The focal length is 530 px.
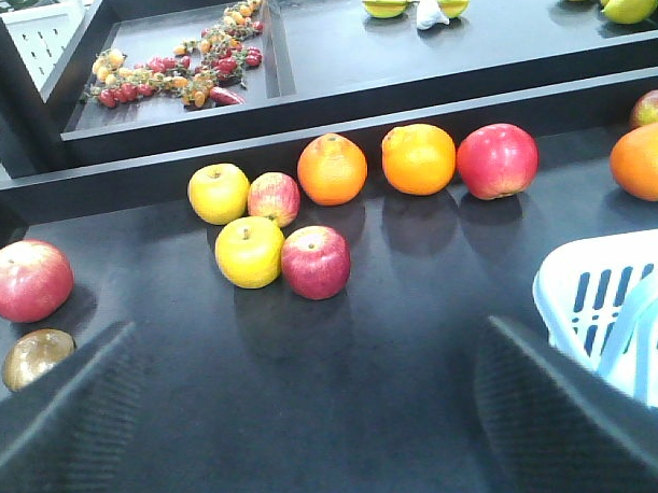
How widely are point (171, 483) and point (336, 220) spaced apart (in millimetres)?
358

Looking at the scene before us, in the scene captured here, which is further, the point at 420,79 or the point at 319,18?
the point at 319,18

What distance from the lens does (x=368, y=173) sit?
757 mm

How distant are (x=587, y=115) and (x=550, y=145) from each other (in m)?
0.068

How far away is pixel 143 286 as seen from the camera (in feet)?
2.102

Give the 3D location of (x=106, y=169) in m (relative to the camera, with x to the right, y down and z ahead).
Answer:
(-0.303, -0.105, 0.717)

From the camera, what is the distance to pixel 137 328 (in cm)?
58.9

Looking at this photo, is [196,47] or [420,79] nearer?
[420,79]

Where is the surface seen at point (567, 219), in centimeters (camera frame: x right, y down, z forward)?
(28.2, -3.3, 64.6)

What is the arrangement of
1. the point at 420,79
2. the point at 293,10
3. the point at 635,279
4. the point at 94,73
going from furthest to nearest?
the point at 293,10 > the point at 94,73 > the point at 420,79 > the point at 635,279

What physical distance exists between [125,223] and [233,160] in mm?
173

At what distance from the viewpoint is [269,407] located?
0.506 meters

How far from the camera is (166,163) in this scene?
0.717 metres

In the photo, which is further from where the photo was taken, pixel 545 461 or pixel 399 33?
pixel 399 33

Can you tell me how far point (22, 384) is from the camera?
1.735 ft

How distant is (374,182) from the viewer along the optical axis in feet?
2.435

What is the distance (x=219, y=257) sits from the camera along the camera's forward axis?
1.939 feet

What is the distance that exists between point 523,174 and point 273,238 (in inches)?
11.87

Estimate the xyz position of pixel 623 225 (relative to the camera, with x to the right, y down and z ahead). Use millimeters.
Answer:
(336, -25, 628)

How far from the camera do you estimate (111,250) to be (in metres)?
0.697

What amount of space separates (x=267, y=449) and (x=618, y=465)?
0.438m

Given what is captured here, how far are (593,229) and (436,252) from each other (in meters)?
0.179

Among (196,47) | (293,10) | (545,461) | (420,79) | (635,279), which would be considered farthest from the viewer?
(293,10)
